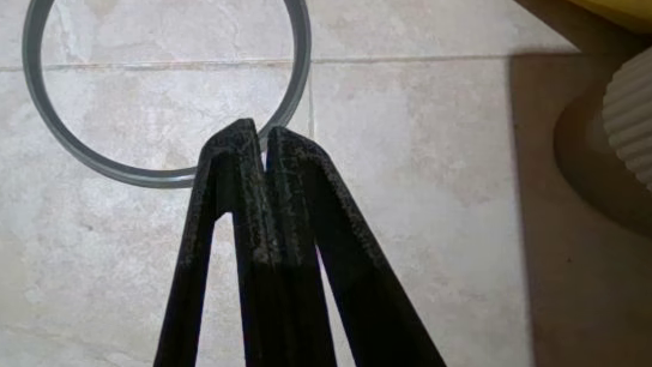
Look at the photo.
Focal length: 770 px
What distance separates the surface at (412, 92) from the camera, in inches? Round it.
28 in
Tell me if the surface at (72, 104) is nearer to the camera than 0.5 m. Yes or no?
No
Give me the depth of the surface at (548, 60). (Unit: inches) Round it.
29 in
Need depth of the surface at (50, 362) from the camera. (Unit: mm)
625 mm
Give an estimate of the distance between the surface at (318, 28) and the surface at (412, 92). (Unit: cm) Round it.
10 cm
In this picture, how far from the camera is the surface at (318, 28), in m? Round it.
0.70 m
